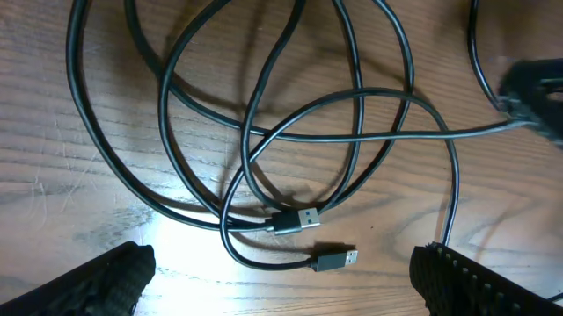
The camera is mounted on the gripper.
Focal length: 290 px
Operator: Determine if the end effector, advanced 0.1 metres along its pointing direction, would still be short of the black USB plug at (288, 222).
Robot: No.
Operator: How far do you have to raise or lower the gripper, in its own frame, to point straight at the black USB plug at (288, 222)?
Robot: Down 0.046 metres.
